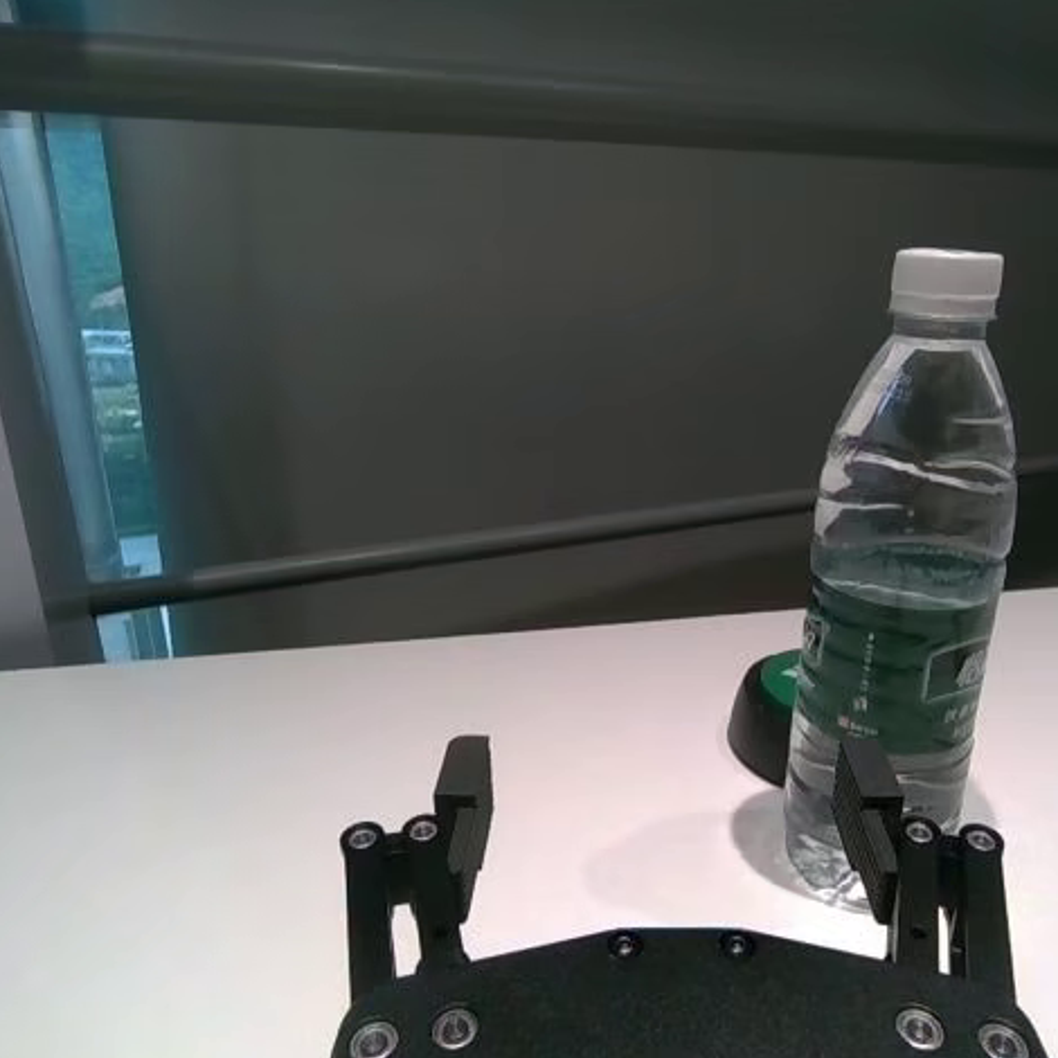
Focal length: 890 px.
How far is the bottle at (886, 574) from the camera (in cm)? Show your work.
Real size ≈ 5.9 cm
Endpoints: (812, 567), (999, 587)
Size in the image = √((999 - 812)² + (587 - 567)²) = 188 px
Distance from the camera = focal length · real size / size in the image = 890 · 5.9 / 188 = 27.9 cm
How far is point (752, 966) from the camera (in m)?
0.102
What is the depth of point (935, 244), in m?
1.043
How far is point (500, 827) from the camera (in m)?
0.353
